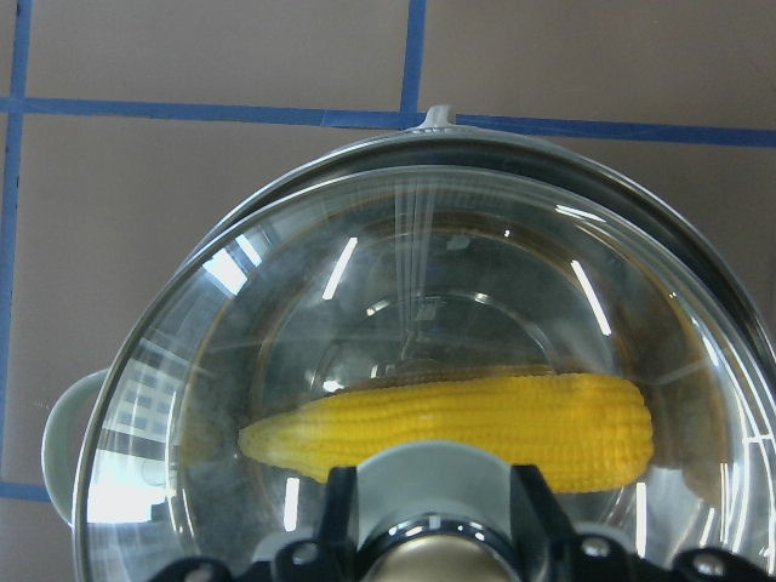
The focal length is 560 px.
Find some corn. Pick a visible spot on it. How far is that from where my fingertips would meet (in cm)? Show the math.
Where the fingertips would meet: pixel (433, 497), depth ≈ 16.0 cm
Corn: pixel (580, 427), depth ≈ 22.8 cm
Ahead = object depth − fingertip depth = 22.8 − 16.0 = 6.8 cm
Right of the fingertips ≈ 6.5 cm
Down from the fingertips ≈ -0.3 cm
Distance = √(ahead² + right² + down²) = √(6.8² + 6.5² + (-0.3)²) = 9.4 cm
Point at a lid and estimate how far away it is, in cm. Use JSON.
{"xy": [443, 255], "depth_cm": 25.6}
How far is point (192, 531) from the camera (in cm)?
22.8
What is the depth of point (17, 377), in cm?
34.3
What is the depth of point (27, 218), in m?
0.34
